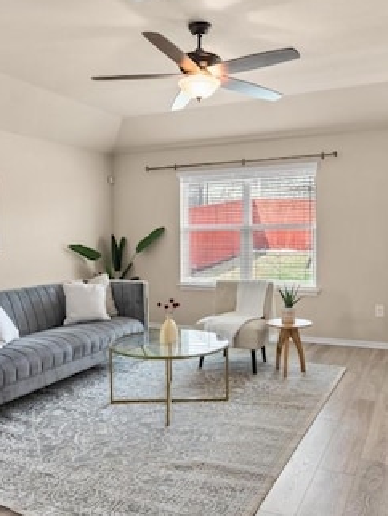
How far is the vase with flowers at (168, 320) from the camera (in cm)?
365.4
